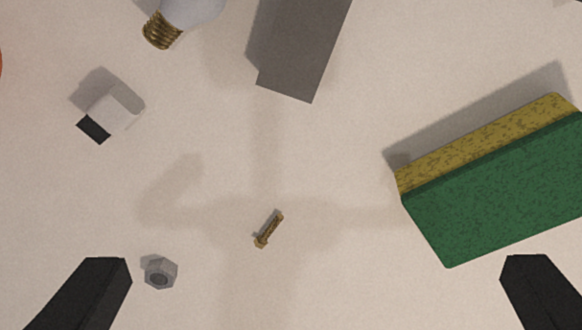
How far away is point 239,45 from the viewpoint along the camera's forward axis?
195 mm

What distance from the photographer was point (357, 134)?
0.711ft

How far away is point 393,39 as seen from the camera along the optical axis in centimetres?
18.8

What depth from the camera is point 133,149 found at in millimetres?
232

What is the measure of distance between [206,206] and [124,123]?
74 mm

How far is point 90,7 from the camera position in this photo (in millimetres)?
191

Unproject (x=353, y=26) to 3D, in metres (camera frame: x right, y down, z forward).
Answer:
(0.030, -0.066, 0.186)

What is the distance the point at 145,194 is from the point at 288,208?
0.289 ft

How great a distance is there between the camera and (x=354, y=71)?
198mm

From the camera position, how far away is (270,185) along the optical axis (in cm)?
24.0

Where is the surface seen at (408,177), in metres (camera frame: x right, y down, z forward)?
(0.064, 0.007, 0.213)

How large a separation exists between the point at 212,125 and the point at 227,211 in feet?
0.199

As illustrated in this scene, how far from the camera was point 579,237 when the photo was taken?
24.5 cm
